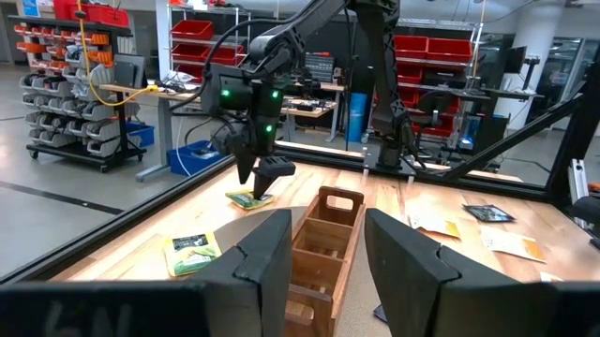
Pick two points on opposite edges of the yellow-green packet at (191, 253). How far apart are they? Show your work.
True size: about 6.5 cm
Edges: (166, 258), (219, 248)
Apparent size = sqrt((219 - 166)^2 + (258 - 248)^2) = 54 px
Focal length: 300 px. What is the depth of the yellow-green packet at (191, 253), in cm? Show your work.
Distance from the camera = focal length * true size / apparent size = 300 * 6.5 / 54 = 36.1 cm
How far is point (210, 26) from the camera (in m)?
4.676
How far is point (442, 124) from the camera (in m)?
3.757
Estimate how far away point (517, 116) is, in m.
3.798
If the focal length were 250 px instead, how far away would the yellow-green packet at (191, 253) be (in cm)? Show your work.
Distance from the camera = focal length * true size / apparent size = 250 * 6.5 / 54 = 30.1 cm
